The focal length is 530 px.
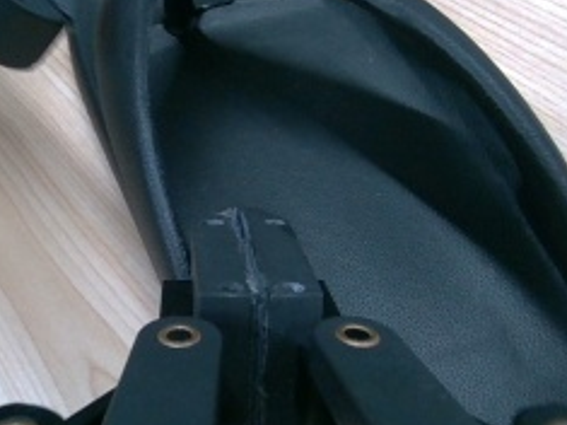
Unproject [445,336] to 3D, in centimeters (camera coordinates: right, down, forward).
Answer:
(3.9, 3.0, 13.5)

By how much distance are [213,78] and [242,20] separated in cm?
2.3

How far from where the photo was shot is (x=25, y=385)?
0.498 ft

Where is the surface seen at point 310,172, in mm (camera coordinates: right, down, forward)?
(8, -13, 171)

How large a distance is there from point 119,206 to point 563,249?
0.129m

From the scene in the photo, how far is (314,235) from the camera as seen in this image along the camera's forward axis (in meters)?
0.160

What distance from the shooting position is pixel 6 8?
108 mm

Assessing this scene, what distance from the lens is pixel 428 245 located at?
153 mm

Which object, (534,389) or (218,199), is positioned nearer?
(534,389)

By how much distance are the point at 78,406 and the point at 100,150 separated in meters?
0.090

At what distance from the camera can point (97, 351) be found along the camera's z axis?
0.155m

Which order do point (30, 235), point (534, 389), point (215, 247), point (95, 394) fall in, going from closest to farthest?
point (215, 247) → point (534, 389) → point (95, 394) → point (30, 235)

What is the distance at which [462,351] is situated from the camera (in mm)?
132

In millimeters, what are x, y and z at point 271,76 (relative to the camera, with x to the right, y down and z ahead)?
(-5, -47, 182)

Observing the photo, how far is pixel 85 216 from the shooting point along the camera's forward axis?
0.577 ft

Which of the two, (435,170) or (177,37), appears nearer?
(435,170)

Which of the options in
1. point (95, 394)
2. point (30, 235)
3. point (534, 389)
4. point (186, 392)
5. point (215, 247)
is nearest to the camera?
point (186, 392)

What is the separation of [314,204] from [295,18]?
0.067m

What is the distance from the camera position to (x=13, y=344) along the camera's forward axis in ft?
0.517

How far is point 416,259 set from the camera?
151 millimetres

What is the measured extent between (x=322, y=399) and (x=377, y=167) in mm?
109

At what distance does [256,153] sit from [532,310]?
0.292 feet
